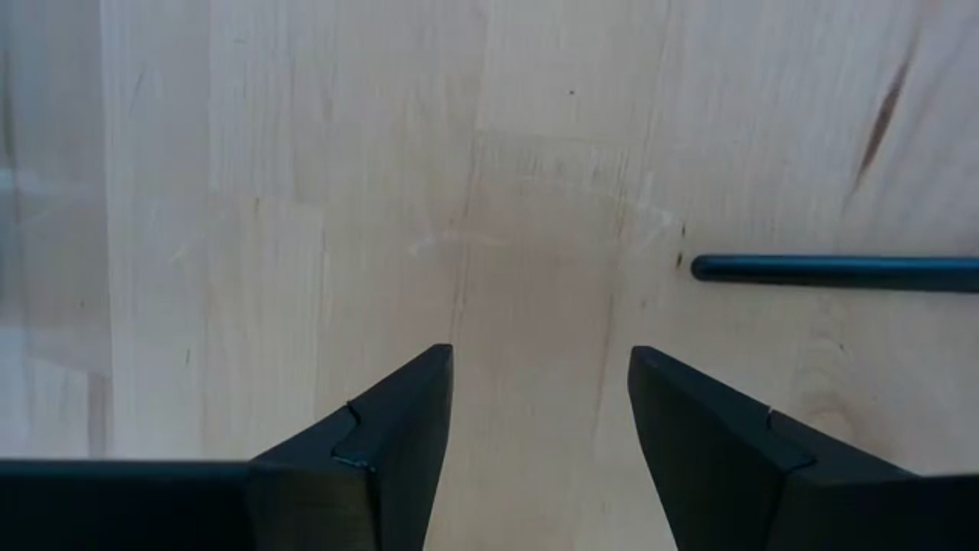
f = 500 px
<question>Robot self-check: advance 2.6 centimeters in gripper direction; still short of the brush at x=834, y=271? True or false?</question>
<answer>false</answer>
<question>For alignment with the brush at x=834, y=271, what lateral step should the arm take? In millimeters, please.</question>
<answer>72 millimeters to the right</answer>
